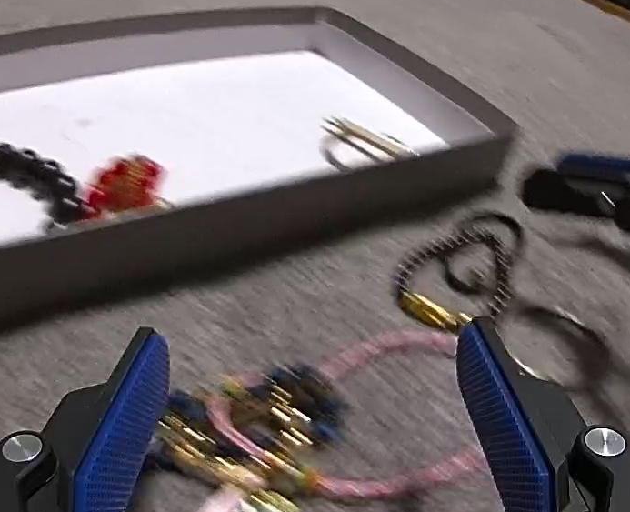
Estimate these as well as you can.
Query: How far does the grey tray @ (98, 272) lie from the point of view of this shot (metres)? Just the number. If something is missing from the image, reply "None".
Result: 0.175
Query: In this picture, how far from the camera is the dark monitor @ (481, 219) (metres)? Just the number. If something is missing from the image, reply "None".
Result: None
